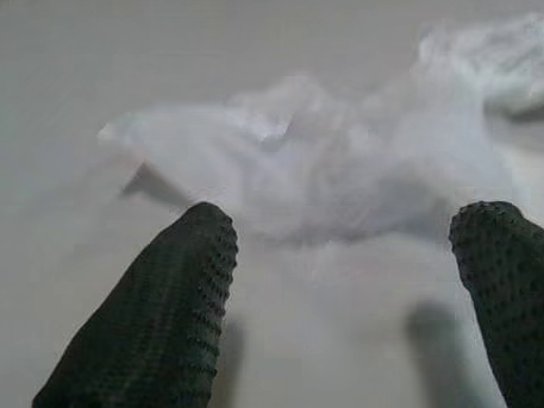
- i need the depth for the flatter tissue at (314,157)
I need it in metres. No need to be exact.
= 0.16
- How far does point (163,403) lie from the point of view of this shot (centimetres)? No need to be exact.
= 6
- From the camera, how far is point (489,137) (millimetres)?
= 176
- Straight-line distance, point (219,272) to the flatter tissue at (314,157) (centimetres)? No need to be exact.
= 7
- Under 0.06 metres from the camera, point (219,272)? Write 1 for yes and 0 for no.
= 0
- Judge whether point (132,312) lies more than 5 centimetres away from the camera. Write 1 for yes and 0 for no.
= 1
